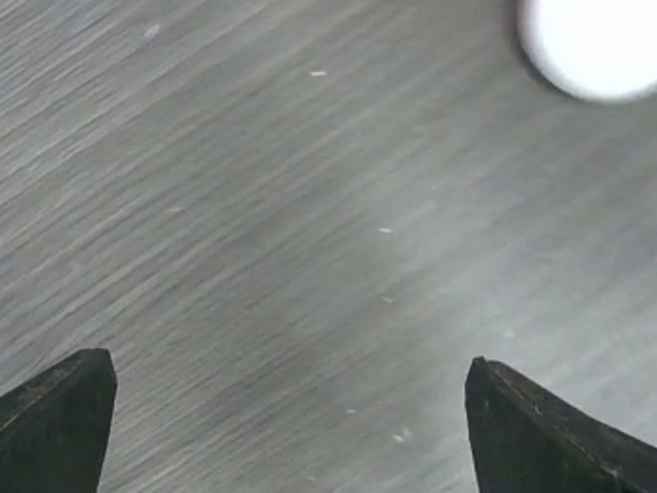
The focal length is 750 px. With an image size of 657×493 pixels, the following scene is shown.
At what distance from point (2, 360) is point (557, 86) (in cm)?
19.1

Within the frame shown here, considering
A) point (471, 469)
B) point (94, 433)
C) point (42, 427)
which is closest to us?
point (42, 427)

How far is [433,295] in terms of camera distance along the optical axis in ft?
0.751

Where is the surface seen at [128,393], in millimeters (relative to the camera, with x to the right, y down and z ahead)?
(-62, 45, 226)

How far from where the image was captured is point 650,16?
0.710ft

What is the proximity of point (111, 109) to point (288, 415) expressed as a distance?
110 millimetres

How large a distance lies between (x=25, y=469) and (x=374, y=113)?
0.530 feet

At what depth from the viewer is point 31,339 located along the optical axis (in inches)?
8.94

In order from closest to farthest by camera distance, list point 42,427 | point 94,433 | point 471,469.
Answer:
point 42,427 < point 94,433 < point 471,469

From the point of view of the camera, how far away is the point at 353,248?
0.230m

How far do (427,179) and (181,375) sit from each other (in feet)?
0.316

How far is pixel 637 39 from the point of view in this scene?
21.6cm

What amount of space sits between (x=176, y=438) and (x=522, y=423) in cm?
13.9

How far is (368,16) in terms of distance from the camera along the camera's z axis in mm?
236

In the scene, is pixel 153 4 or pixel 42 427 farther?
pixel 153 4

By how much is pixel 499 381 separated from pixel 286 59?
14.0 cm

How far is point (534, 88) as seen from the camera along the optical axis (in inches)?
9.22

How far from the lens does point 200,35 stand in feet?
0.772

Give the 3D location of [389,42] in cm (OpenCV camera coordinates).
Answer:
(1.8, -6.3, 23.5)

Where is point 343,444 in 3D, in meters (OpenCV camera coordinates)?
(0.004, 0.060, 0.225)

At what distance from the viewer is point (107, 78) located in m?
0.234

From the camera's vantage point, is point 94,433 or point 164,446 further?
point 164,446
